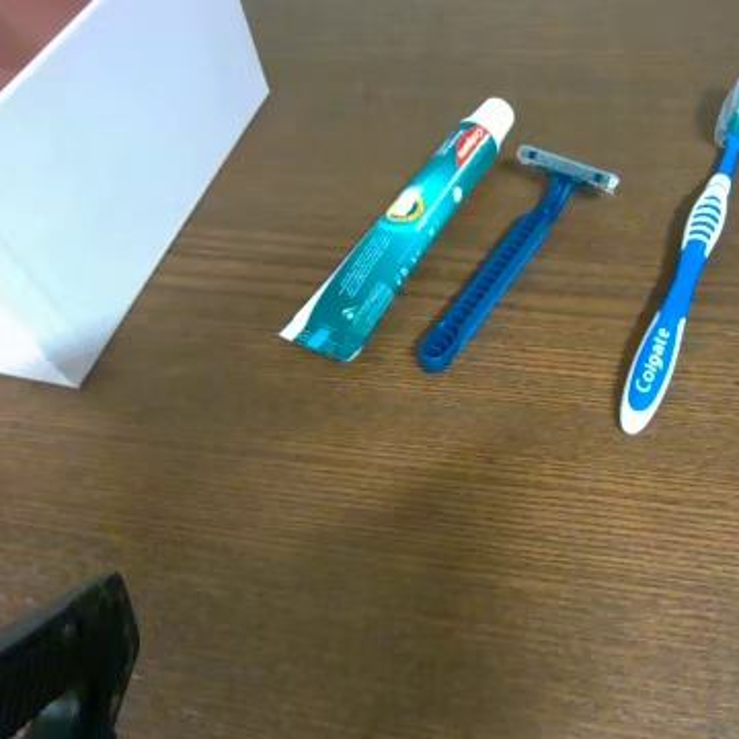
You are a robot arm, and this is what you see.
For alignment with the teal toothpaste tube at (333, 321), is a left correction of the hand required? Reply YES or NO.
YES.

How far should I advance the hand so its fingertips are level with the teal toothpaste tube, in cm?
16.0 cm.

